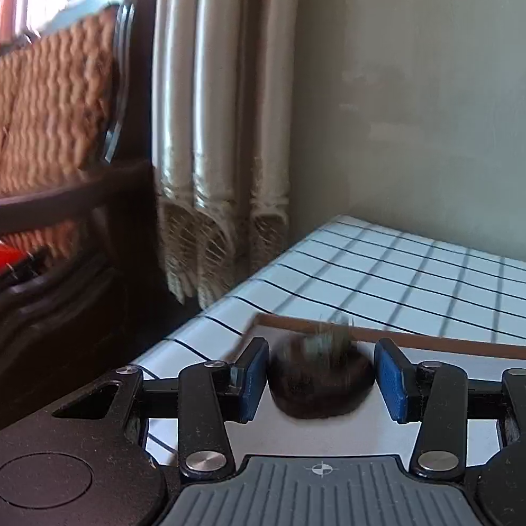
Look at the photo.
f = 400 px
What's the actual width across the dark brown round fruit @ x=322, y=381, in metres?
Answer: About 0.035 metres, judging by the image.
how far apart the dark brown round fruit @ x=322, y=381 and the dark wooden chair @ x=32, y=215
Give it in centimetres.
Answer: About 47.7 centimetres, straight-line.
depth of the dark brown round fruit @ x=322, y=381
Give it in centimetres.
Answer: It's roughly 12.3 centimetres from the lens.
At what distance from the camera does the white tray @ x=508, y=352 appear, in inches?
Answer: The white tray @ x=508, y=352 sits about 9.8 inches away.
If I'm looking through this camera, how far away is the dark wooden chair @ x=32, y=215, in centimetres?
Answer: It's 40.8 centimetres away.
